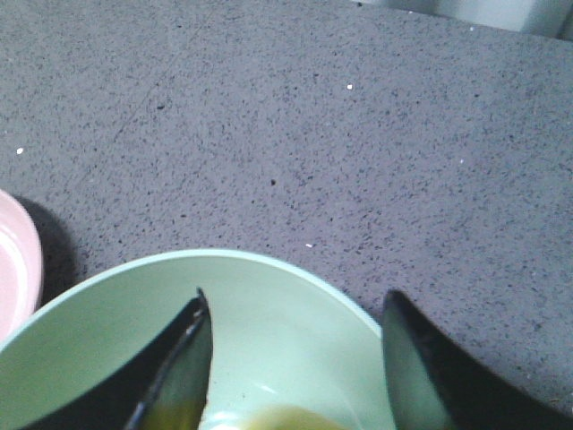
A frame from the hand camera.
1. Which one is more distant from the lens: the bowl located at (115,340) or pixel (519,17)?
Pixel (519,17), I'd say.
